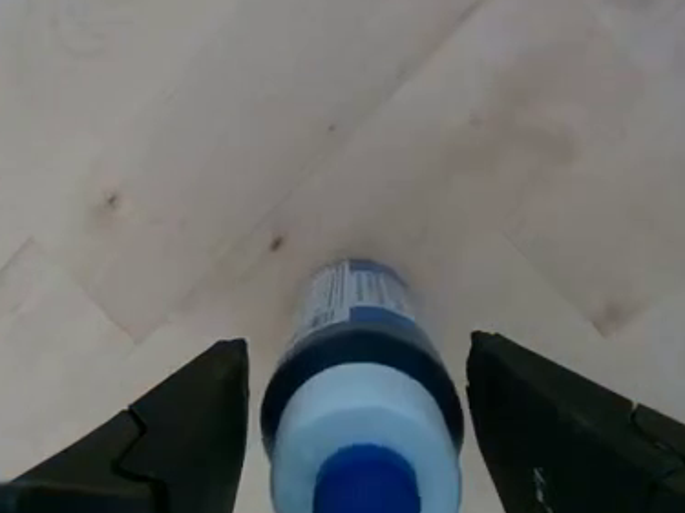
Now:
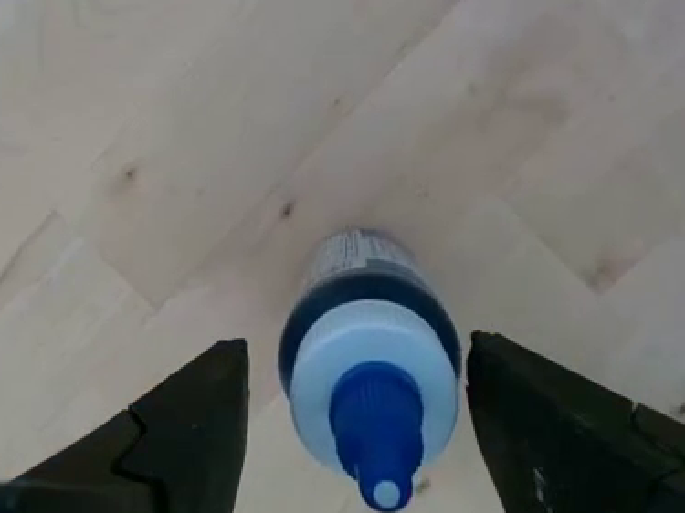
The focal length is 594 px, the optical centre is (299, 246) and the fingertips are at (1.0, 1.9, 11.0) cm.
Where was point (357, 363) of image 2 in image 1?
[347, 445]
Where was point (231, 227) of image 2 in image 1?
[217, 258]
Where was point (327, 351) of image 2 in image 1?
[314, 427]
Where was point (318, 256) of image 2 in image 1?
[311, 290]
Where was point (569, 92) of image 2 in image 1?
[578, 125]
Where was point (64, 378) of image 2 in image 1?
[39, 415]
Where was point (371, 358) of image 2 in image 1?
[362, 440]
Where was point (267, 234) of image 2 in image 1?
[256, 266]
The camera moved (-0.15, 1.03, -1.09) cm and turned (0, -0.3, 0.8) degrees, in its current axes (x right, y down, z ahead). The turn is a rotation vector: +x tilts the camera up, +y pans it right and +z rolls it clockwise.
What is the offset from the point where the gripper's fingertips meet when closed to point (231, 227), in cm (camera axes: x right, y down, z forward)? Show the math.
In image 1: (217, 258)
Lens distortion: small
With the camera's turn undone = (217, 258) rotated by (0, 0.3, -0.8) degrees = (220, 259)
Shift in y = 259 - 227 = 32 px
Pixels from centre = 259 - 246 = 13 px
Depth = (focal length * move down - pixels from centre * move ahead) / shift = (594 * 1.03 - 13 * (-1.09)) / 32 = (611.82 - (-14.17)) / 32 = 625.99 / 32 = 19.6 cm
Right of the camera = (x - centre x) * depth / focal length = (231 - 299) * 19.6 / 594 = -2.2 cm
Down from the camera = (y - centre y) * depth / focal length = (227 - 246) * 19.6 / 594 = -0.6 cm
From the fingertips = (right, down, depth) - fingertips = (-2.2, -0.6, 19.6) - (1.0, 1.9, 11.0) = (-3.2, -2.5, 8.6) cm
Between the fingers? no
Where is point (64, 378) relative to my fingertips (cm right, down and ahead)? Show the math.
In image 1: (39, 415)
Lens distortion: small
With the camera's turn undone = (39, 415) rotated by (0, 0.3, -0.8) degrees = (45, 418)
Shift in y = 418 - 378 = 40 px
Pixels from centre = 418 - 246 = 172 px
Depth = (focal length * move down - pixels from centre * move ahead) / shift = (594 * 1.03 - 172 * (-1.09)) / 40 = (611.82 - (-187.48)) / 40 = 799.3 / 40 = 20.0 cm
Right of the camera = (x - centre x) * depth / focal length = (64 - 299) * 20.0 / 594 = -7.9 cm
Down from the camera = (y - centre y) * depth / focal length = (378 - 246) * 20.0 / 594 = 4.4 cm
From the fingertips = (right, down, depth) - fingertips = (-7.9, 4.4, 20.0) - (1.0, 1.9, 11.0) = (-8.9, 2.5, 9.0) cm
Between the fingers? no
